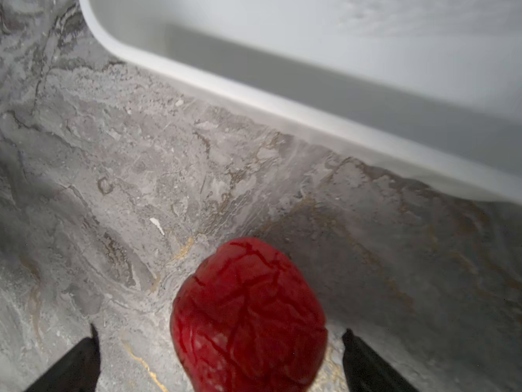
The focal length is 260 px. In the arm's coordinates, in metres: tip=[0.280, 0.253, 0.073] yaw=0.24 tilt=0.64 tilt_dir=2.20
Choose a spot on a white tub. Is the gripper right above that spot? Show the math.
White tub: at (446, 78)
Spot straight below the gripper: (224, 354)
Offset right in the image ≈ 0.102 m
Offset up in the image ≈ 0.115 m
Image right, in the arm's axes = (cos(yaw), sin(yaw)) = (cos(0.24), sin(0.24)) = (0.971, 0.238)
Image up, in the arm's axes = (-sin(yaw), cos(yaw)) = (-0.238, 0.971)
Move = offset right × image right + offset up × image up = 0.102 × (0.971, 0.238) + 0.115 × (-0.238, 0.971) = (0.072, 0.136) m
New position = tip + move = (0.280, 0.253) + (0.072, 0.136) = (0.352, 0.389) m
Distance to move = √(0.072² + 0.136²) = 0.154 m
Lined up (within 0.02 m)? 0.154 ≥ 0.02, so no
